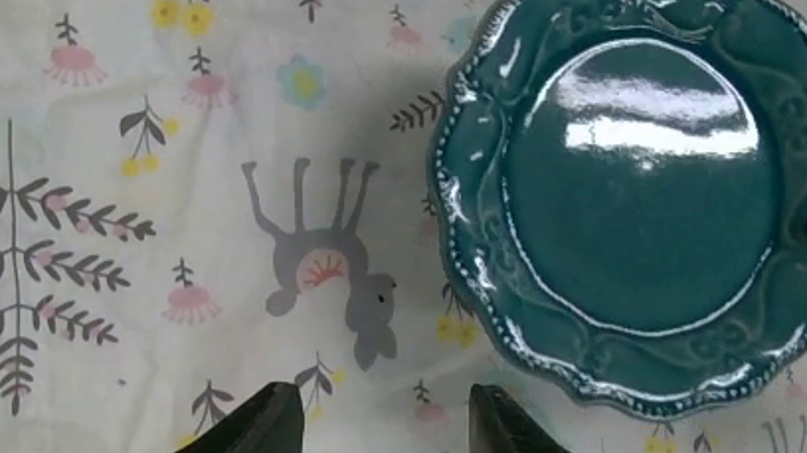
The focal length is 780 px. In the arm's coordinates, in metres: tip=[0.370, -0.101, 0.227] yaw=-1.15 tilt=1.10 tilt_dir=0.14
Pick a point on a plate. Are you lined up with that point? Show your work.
Plate: pixel (645, 129)
Going straight down, the gripper lands at: (166, 413)
Error right in the picture: about 0.181 m
Error up in the picture: about 0.124 m
Picture right, in the arm's axes = (cos(yaw), sin(yaw)) = (cos(-1.15), sin(-1.15)) = (0.408, -0.913)
Picture up, in the arm's axes = (-sin(yaw), cos(yaw)) = (0.913, 0.408)
Move = error right * picture right + error up * picture up = 0.181 * (0.408, -0.913) + 0.124 * (0.913, 0.408) = (0.187, -0.115) m
Target = tip + move = (0.370, -0.101) + (0.187, -0.115) = (0.557, -0.216) m
Distance to move = sqrt(0.187^2 + (-0.115)^2) = 0.220 m
Lined up (within 0.02 m)? 0.220 >= 0.02, so no
